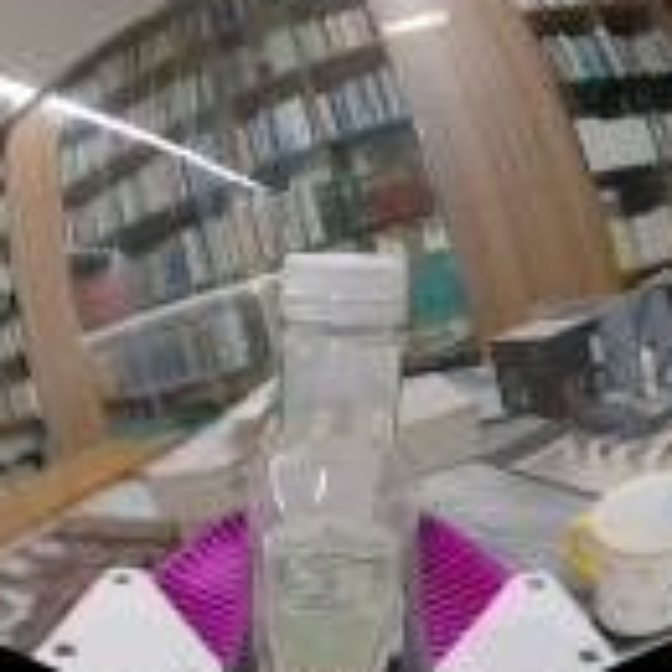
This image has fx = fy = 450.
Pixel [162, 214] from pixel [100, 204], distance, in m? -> 0.51
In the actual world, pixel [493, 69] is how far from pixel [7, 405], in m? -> 4.06
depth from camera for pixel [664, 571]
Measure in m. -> 0.19
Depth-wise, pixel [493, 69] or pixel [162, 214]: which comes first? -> pixel [493, 69]
